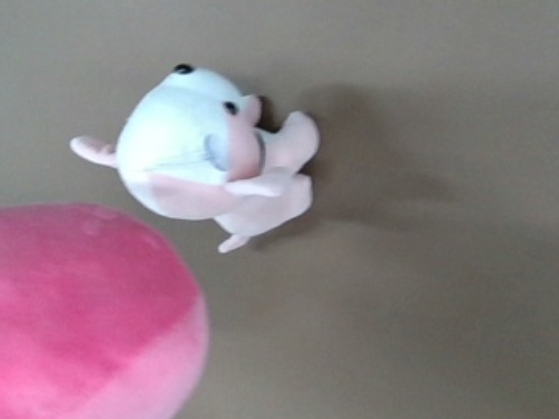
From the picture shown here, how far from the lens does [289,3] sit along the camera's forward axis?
52.9 cm

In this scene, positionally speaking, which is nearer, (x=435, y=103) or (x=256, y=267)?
(x=435, y=103)

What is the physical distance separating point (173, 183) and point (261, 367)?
0.284m

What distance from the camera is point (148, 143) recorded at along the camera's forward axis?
0.424 m

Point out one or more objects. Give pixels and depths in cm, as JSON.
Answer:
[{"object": "toy", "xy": [16, 321], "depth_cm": 24.5}]

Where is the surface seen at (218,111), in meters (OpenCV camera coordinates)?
(-0.042, -0.068, 0.428)

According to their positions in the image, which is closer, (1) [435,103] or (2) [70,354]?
(2) [70,354]

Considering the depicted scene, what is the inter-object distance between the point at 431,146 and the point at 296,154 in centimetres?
11.1

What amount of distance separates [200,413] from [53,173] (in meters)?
0.324

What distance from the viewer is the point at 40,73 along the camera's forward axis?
69.2 centimetres

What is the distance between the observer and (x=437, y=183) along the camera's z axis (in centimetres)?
50.3

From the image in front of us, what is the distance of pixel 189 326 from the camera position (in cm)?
29.2

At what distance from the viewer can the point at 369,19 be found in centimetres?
50.0

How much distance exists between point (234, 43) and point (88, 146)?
175 millimetres

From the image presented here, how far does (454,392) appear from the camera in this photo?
539mm

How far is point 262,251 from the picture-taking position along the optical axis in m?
0.602

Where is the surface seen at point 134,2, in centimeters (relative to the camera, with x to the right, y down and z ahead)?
(-14.3, -20.5, 60.8)

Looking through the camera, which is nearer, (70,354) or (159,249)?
(70,354)
